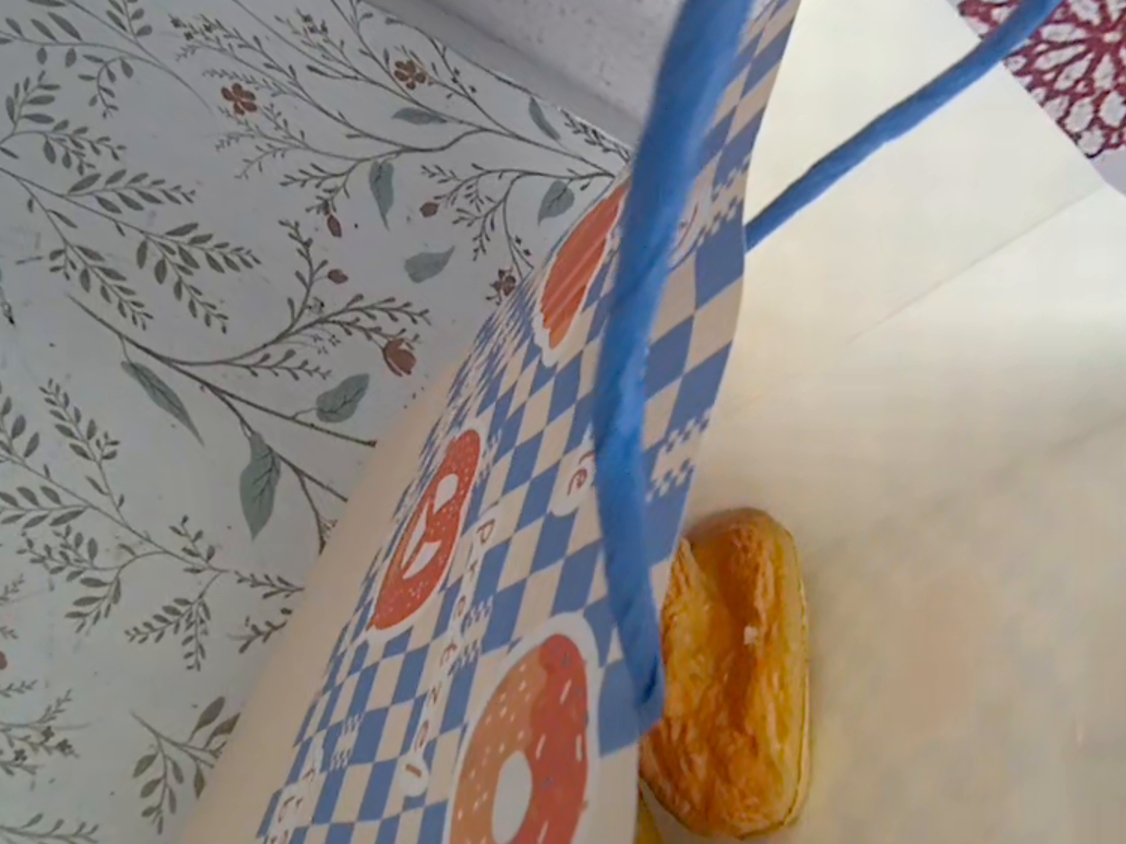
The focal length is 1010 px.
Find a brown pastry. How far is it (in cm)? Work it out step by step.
Pixel: (730, 748)
Endpoints: (725, 514), (725, 835)
Apparent span = 835 − 514 = 321 px
Physical span ≈ 10.5 cm
Distance = focal length × physical span / apparent span = 1010 × 10.5 / 321 = 33.0 cm
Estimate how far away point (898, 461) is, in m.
0.314
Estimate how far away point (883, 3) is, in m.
0.205
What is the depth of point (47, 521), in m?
0.357
